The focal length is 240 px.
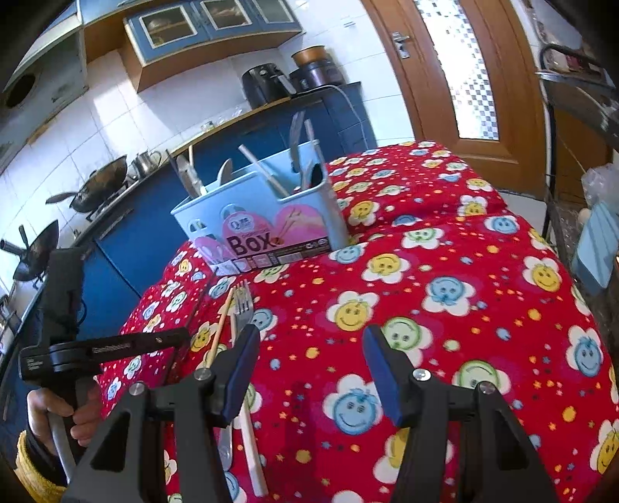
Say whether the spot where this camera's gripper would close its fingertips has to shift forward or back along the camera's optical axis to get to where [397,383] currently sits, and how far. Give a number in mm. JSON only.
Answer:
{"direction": "back", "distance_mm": 57}

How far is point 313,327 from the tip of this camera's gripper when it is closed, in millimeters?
51

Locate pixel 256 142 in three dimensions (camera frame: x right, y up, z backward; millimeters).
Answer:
(-219, 516, -859)

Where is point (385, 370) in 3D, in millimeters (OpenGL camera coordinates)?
(29, -40, -84)

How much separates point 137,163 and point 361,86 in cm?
138.4

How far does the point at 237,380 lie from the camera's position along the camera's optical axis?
0.263ft

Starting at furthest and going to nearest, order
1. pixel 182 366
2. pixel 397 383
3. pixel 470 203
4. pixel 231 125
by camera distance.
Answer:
pixel 231 125, pixel 470 203, pixel 182 366, pixel 397 383

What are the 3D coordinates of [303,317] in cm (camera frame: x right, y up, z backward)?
(-0.6, -4.0, -19.1)

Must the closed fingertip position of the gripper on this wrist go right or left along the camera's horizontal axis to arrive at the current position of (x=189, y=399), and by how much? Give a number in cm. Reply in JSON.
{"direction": "left", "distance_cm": 4.0}

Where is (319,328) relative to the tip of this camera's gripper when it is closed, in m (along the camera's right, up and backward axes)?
(0.006, -0.009, -0.047)

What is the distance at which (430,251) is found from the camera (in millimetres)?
186

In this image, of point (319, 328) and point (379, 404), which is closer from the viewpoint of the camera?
point (379, 404)

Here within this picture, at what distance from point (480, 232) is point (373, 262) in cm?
10.8

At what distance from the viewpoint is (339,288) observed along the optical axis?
0.200 m

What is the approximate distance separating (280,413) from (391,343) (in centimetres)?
8.6

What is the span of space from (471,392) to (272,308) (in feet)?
0.588

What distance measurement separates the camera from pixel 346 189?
0.342m

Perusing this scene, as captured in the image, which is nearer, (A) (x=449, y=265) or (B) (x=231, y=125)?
(A) (x=449, y=265)

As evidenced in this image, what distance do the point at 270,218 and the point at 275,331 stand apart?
110mm

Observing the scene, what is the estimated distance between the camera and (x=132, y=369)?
8.89 inches

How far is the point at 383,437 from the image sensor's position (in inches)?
3.88

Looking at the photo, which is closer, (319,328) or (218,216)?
(319,328)

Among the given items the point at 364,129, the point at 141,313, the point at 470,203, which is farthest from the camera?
the point at 364,129

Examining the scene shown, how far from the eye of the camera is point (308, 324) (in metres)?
0.183

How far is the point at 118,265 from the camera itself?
601 mm

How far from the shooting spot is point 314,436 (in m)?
0.114
